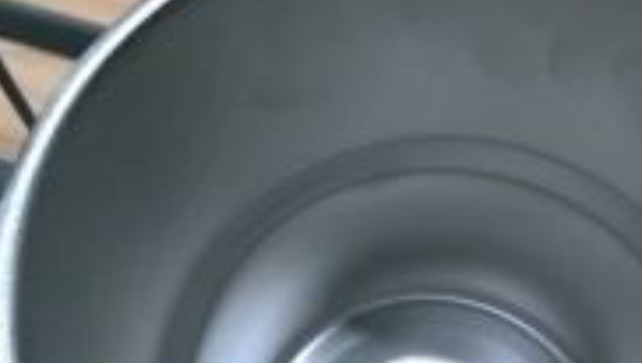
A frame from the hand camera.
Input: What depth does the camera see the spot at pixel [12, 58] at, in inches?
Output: About 10.7 inches.
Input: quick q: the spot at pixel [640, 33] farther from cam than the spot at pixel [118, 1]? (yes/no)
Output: No.
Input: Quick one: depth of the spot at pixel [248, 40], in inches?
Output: About 2.9 inches.
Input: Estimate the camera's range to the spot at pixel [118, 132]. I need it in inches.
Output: About 2.7 inches.
